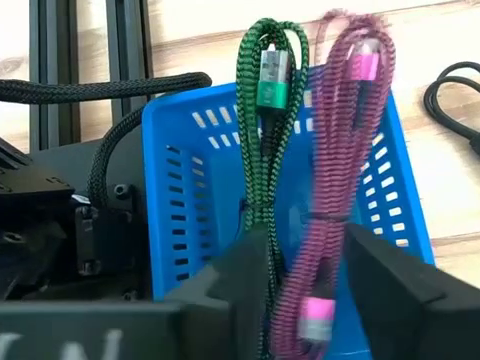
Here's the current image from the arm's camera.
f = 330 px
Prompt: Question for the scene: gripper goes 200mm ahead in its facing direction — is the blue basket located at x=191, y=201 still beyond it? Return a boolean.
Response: false

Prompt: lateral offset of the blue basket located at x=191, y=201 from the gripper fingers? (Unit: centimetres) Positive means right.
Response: -5.9

